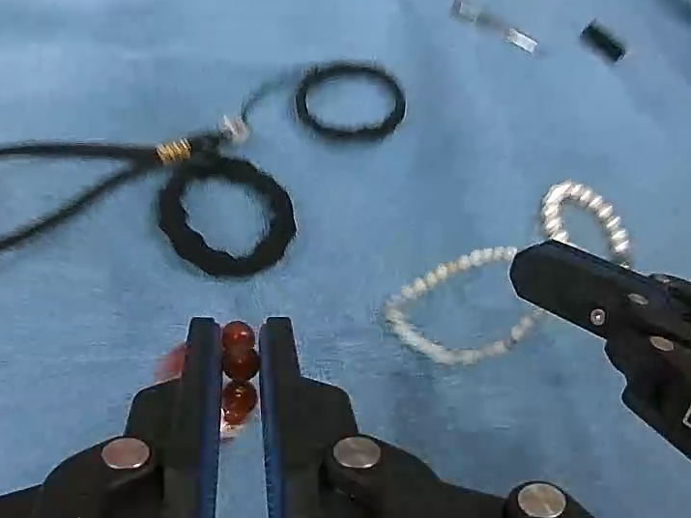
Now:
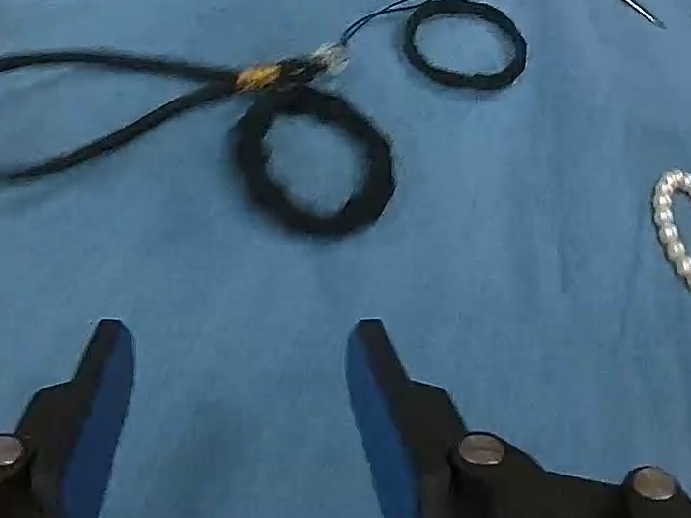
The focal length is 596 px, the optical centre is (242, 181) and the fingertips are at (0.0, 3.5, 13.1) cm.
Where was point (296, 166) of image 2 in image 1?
[210, 220]
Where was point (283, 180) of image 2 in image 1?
[200, 233]
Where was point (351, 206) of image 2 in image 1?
[259, 249]
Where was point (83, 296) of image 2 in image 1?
[46, 343]
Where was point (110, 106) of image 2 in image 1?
[55, 186]
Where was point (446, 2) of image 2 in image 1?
[331, 67]
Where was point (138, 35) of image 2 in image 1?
[73, 124]
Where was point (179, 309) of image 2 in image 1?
[124, 347]
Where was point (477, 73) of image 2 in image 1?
[362, 127]
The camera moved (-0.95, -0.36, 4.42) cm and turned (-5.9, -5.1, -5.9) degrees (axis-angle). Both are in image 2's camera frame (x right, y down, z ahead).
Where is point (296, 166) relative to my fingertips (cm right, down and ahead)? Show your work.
Same point in image 1: (210, 220)
Lens distortion: small
Without the rotation = (210, 220) rotated by (5.9, 5.1, 5.9) degrees = (262, 158)
Parallax in x = 262 - 296 = -34 px
Pixels from centre = 262 - 242 = 20 px
Depth = (focal length * move right - pixels from centre * move ahead) / parallax = (596 * (-0.95) - 20 * 4.42) / (-34) = (-566.2 - 88.4) / (-34) = -654.6 / (-34) = 19.3 cm
Right of the camera = (x - centre x) * depth / focal length = (296 - 242) * 19.3 / 596 = 1.7 cm
Down from the camera = (y - centre y) * depth / focal length = (166 - 181) * 19.3 / 596 = -0.5 cm
Offset = (right, down, depth) - fingertips = (1.7, -0.5, 19.3) - (0.0, 3.5, 13.1) = (1.7, -4.0, 6.2) cm
Is that point where the fingertips would close? no
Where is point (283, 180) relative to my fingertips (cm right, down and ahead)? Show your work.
Same point in image 1: (200, 233)
Lens distortion: small
Without the rotation = (200, 233) rotated by (5.9, 5.1, 5.9) degrees = (251, 170)
Parallax in x = 251 - 283 = -32 px
Pixels from centre = 251 - 242 = 9 px
Depth = (focal length * move right - pixels from centre * move ahead) / parallax = (596 * (-0.95) - 9 * 4.42) / (-32) = (-566.2 - 39.78) / (-32) = -605.98 / (-32) = 18.9 cm
Right of the camera = (x - centre x) * depth / focal length = (283 - 242) * 18.9 / 596 = 1.3 cm
Down from the camera = (y - centre y) * depth / focal length = (180 - 181) * 18.9 / 596 = 0.0 cm
Offset = (right, down, depth) - fingertips = (1.3, 0.0, 18.9) - (0.0, 3.5, 13.1) = (1.3, -3.5, 5.8) cm
Is that point where the fingertips would close? no
